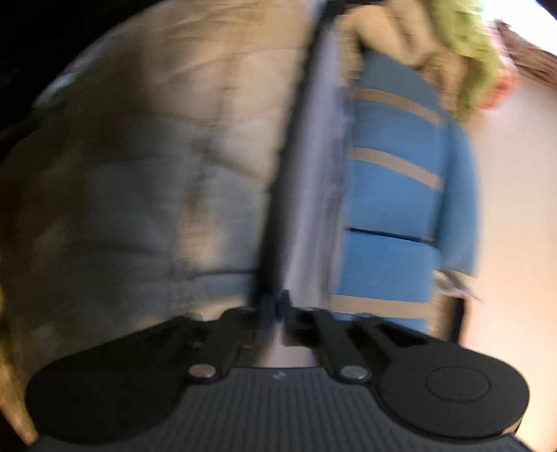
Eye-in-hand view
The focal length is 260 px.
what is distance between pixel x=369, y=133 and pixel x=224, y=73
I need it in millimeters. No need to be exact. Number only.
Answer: 641
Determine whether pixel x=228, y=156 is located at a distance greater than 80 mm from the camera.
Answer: Yes
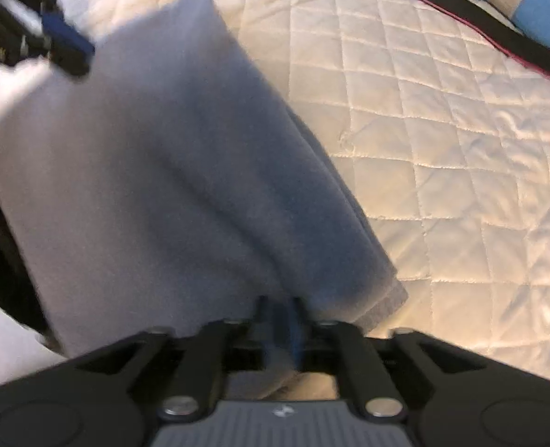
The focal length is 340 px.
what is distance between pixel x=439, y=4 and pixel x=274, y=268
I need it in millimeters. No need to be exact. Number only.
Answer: 368
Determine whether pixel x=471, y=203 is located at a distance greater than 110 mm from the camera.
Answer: Yes
